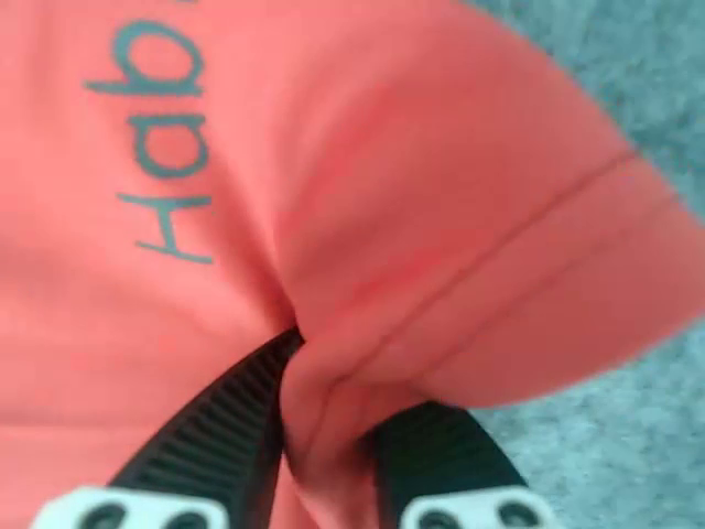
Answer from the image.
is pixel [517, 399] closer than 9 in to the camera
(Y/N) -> Y
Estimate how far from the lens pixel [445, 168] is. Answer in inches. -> 4.0 in
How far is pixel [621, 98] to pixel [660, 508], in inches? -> 5.4 in
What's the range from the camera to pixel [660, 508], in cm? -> 16.1 cm
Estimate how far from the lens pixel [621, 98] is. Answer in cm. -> 9.8 cm
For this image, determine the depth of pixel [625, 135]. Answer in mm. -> 99 mm
